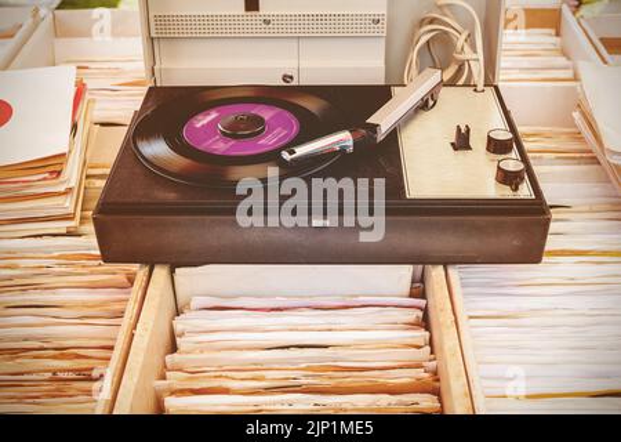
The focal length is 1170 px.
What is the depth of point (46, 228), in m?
0.996
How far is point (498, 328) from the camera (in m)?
0.907
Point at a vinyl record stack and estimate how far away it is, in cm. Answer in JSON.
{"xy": [301, 355], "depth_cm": 88.9}
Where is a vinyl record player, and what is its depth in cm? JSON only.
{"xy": [413, 165], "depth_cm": 93.1}
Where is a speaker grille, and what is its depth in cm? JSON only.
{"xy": [269, 24], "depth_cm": 108.7}
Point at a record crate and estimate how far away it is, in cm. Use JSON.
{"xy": [163, 346], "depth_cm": 89.6}
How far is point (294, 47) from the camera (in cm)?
110.6
